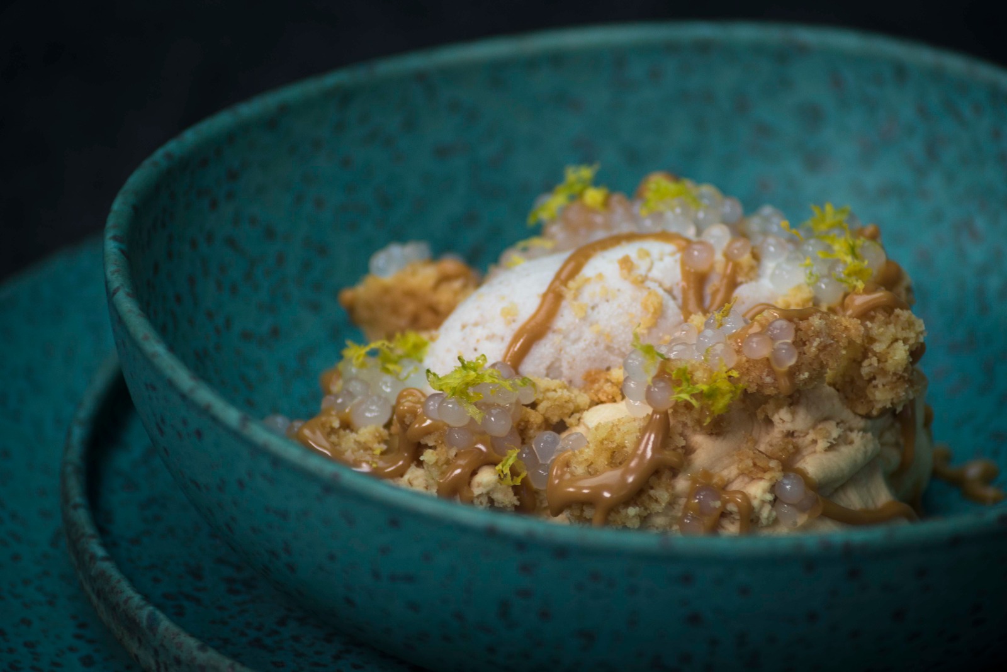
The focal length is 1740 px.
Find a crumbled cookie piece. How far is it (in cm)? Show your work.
Pixel: (409, 297)
Edge pixels: (350, 315), (478, 277)
Apparent size = sqrt((478 - 350)^2 + (315 - 277)^2) = 134 px
True size: about 2.4 cm
Depth = focal length * true size / apparent size = 1740 * 2.4 / 134 = 31.2 cm
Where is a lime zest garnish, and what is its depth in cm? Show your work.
Pixel: (471, 380)
Edge pixels: (427, 381), (534, 383)
Apparent size = sqrt((534 - 427)^2 + (383 - 381)^2) = 107 px
True size: about 1.5 cm
Depth = focal length * true size / apparent size = 1740 * 1.5 / 107 = 24.4 cm
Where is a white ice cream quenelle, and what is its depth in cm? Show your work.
Pixel: (581, 309)
Edge pixels: (430, 348), (768, 270)
Apparent size = sqrt((768 - 430)^2 + (348 - 270)^2) = 347 px
True size: about 5.4 cm
Depth = focal length * true size / apparent size = 1740 * 5.4 / 347 = 27.1 cm
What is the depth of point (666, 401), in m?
0.249
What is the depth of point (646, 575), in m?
0.215
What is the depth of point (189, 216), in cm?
30.0
